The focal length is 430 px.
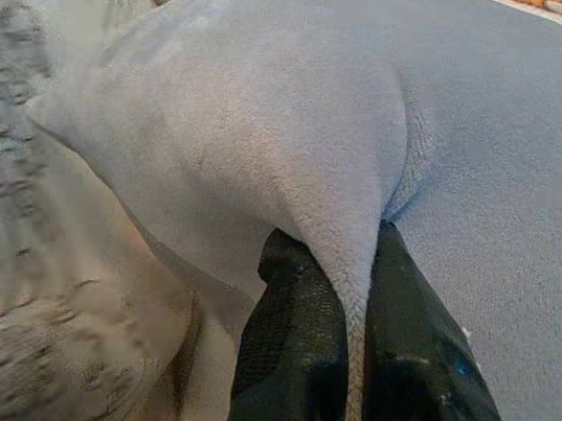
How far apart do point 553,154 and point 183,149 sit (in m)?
0.102

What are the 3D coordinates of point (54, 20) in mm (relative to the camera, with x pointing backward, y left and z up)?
(-356, 185, 156)

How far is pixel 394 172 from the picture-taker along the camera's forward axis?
0.089 metres

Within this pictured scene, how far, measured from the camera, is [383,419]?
0.063 meters

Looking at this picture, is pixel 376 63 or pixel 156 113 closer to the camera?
pixel 376 63

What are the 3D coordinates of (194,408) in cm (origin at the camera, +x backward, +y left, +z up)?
(-32.7, 6.6, -15.1)

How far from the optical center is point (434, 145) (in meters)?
0.106

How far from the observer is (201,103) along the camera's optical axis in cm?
10.4

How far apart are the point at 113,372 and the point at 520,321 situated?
210 millimetres

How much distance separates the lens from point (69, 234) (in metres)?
0.250

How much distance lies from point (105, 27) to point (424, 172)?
49.1 centimetres

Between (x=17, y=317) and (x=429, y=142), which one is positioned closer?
(x=429, y=142)

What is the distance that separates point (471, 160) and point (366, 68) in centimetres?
3.9

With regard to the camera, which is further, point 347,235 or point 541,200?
point 541,200

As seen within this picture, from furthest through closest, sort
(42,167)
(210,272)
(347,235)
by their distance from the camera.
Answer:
(42,167) → (210,272) → (347,235)

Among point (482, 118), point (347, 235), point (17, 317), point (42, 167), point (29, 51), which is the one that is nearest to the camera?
point (347, 235)

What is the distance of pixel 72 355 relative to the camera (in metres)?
0.205

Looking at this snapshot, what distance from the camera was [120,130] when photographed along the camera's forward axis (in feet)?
0.502

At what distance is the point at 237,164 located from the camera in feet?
0.283

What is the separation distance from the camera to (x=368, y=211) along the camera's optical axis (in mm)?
74

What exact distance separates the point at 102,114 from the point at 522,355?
0.527 feet

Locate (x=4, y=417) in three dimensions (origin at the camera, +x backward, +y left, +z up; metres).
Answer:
(-0.154, 0.097, -0.073)

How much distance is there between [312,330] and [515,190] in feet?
0.256
